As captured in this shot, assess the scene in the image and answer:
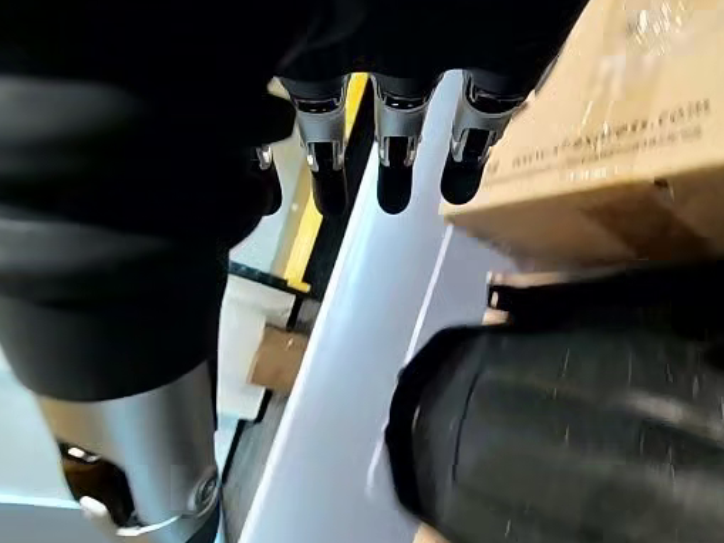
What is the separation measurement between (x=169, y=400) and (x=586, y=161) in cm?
19.1

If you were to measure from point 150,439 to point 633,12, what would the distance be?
0.240 meters

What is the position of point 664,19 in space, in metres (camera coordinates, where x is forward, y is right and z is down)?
(0.179, 0.122, -0.101)

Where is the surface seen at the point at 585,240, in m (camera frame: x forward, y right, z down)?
(0.231, 0.116, -0.016)

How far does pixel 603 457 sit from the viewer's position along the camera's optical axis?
0.181 m

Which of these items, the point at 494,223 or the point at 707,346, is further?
the point at 494,223

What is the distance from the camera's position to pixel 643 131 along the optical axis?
0.172 metres

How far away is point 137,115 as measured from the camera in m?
0.045

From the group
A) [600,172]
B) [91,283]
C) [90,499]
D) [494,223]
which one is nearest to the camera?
[91,283]

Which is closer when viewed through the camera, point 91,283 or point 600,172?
point 91,283

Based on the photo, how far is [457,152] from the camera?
145 mm

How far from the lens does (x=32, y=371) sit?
2.26 inches

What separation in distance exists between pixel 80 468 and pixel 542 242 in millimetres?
243

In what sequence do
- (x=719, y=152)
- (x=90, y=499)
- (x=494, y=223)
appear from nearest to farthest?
1. (x=90, y=499)
2. (x=719, y=152)
3. (x=494, y=223)

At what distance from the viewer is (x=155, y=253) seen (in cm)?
5.2

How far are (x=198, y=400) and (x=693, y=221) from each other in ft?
0.641

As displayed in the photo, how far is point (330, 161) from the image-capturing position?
156 mm

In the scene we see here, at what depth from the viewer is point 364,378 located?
0.328 metres

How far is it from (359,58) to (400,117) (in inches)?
2.39

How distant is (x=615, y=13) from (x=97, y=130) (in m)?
0.238

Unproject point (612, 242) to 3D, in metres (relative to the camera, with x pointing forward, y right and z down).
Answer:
(0.220, 0.124, -0.014)

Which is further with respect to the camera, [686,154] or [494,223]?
[494,223]

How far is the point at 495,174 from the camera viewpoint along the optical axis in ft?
0.818
